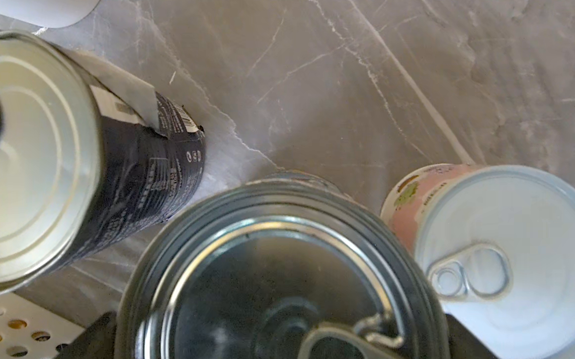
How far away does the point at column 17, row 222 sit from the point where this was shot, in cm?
approx. 9.6 centimetres
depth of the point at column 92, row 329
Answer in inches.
approx. 3.5 inches
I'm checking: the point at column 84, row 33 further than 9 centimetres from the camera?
yep
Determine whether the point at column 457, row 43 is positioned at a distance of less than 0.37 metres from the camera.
yep
